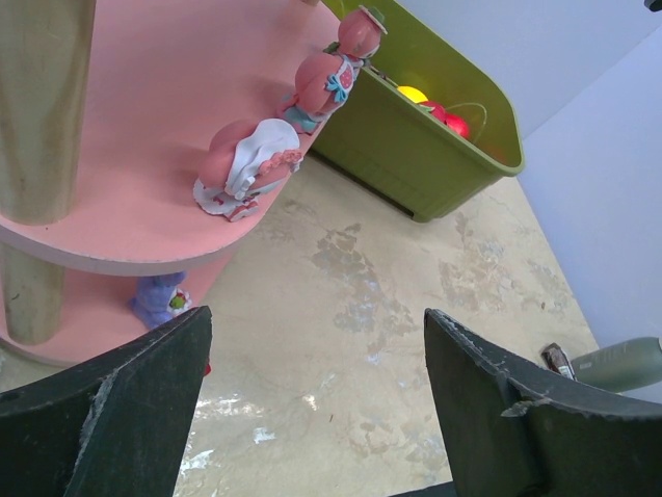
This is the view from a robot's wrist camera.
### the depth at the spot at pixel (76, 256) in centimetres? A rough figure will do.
18 cm.

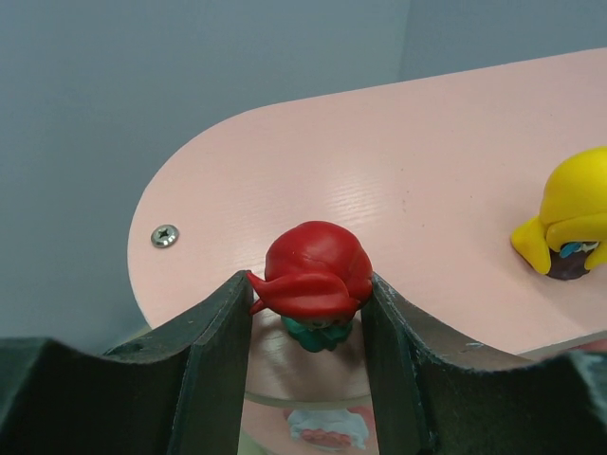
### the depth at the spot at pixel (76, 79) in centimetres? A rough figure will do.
34 cm.

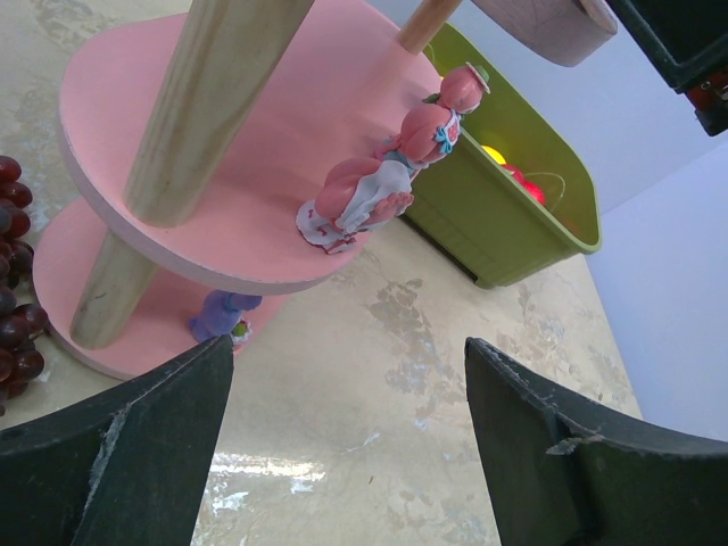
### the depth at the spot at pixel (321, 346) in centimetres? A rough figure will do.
46 cm.

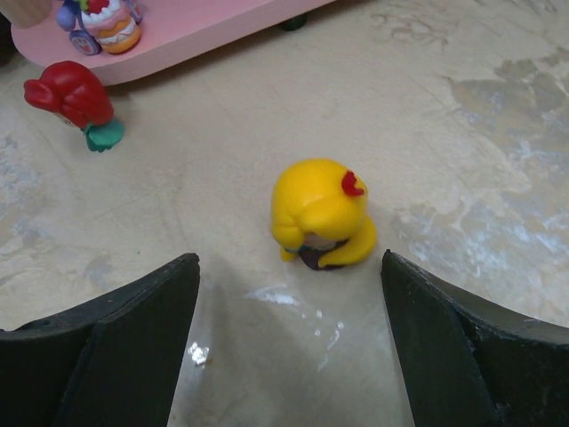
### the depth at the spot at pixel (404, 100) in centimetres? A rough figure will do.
19 cm.

